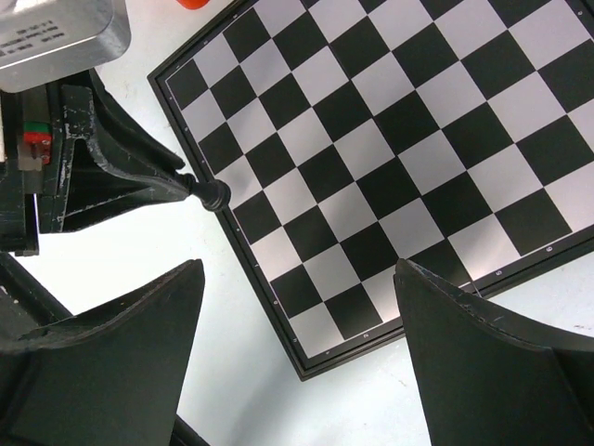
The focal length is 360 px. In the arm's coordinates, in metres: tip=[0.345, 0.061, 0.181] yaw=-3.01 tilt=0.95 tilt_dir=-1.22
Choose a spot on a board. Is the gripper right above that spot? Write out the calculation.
Board: pixel (376, 132)
Where the gripper would land: (354, 251)
Error right in the image ≈ 0.018 m
Error up in the image ≈ 0.090 m
Image right, in the arm's axes = (cos(yaw), sin(yaw)) = (cos(-3.01), sin(-3.01)) = (-0.991, -0.131)
Image up, in the arm's axes = (-sin(yaw), cos(yaw)) = (0.131, -0.991)
Move = error right · image right + error up · image up = 0.018 · (-0.991, -0.131) + 0.090 · (0.131, -0.991) = (-0.006, -0.092) m
Goal = tip + move = (0.345, 0.061) + (-0.006, -0.092) = (0.339, -0.031) m
Distance to move = √((-0.006)² + (-0.092)²) = 0.092 m
Lined up (within 0.02 m)? 0.092 ≥ 0.02, so no
